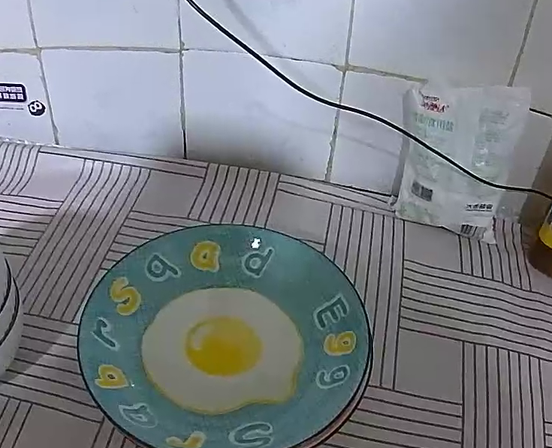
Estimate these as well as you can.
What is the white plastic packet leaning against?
The white tiled wall
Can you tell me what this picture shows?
A teal plate decorated with a fried egg and colorful letters sits on a striped-pattern surface against a white tiled wall, with a white plastic packet, a black cable and partly visible items at the edges.
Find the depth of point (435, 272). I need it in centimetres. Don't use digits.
forty-eight centimetres
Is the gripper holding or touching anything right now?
No gripper is visible in the photo, and nothing appears to be held.
